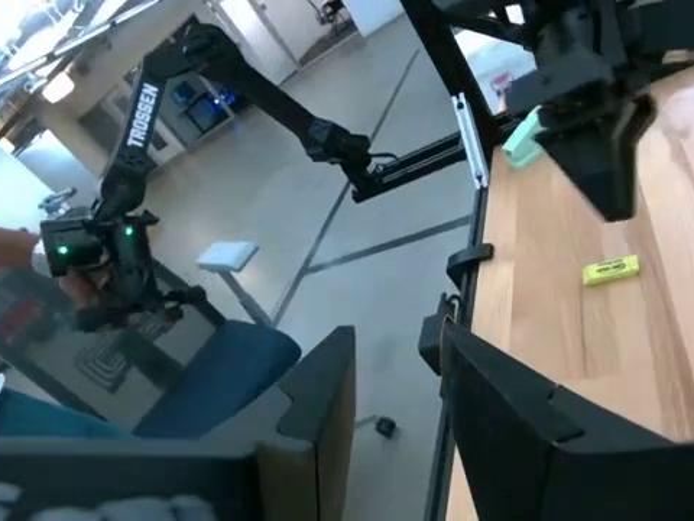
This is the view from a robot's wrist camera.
distance camera to the surface at (286, 255): 3.1 m.
the surface at (15, 25) or the surface at (369, 405) farther away: The surface at (15, 25).
Euclidean distance the surface at (541, 87) to the surface at (15, 346): 1.4 m.
